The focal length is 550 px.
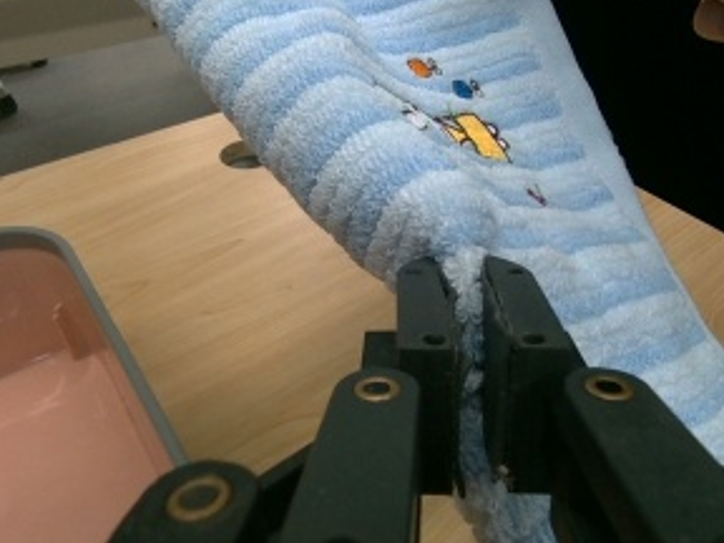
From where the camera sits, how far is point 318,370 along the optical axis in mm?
326

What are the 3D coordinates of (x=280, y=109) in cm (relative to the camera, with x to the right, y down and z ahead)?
(-1.9, -3.8, 13.1)

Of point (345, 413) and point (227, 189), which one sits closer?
point (345, 413)

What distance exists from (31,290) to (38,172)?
0.716 ft

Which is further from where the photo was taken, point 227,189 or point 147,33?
point 147,33

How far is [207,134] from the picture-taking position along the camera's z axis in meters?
0.522

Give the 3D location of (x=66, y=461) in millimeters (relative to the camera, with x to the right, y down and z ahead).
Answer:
(-148, 95, 284)

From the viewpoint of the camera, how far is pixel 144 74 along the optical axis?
1.918m

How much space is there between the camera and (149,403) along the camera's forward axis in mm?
208

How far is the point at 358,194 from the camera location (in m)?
0.120

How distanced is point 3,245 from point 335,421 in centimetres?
27.8

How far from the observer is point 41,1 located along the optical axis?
1.225m

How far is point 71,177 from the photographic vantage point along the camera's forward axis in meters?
0.467

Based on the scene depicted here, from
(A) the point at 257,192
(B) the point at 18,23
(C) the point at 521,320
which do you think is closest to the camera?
(C) the point at 521,320

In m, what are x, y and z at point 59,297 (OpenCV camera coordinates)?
(-0.160, 0.014, 0.302)

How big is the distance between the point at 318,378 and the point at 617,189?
0.204 meters

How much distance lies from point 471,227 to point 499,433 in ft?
0.157

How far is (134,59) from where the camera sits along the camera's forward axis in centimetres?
200.2

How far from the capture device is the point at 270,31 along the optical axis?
141 mm

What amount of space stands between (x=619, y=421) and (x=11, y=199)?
1.622 feet

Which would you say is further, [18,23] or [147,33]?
[147,33]

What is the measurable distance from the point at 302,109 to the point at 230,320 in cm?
24.7

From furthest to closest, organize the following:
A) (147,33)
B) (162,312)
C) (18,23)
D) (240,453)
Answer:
(147,33)
(18,23)
(162,312)
(240,453)
